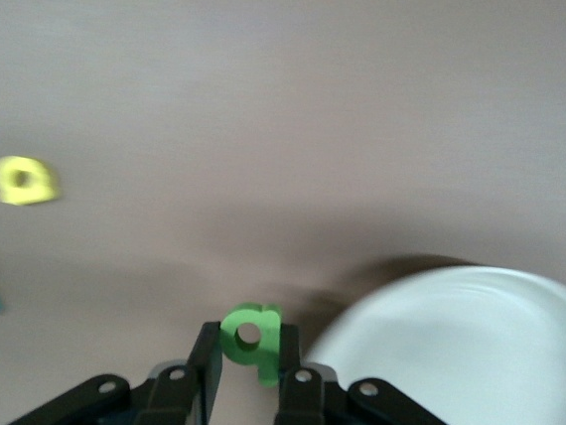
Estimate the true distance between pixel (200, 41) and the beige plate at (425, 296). 18.9 cm
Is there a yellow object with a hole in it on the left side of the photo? Yes, a yellow object with a hole in it is visible on the left side.
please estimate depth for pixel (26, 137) 20.7 cm
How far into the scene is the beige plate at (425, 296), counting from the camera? 22.1 cm
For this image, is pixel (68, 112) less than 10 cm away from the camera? no
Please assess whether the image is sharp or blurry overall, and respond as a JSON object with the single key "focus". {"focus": "blurry"}
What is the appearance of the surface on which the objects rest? The objects rest on a plain, light greyish-beige surface.
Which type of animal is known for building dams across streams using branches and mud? The beaver is known for building dams across streams using branches and mud.
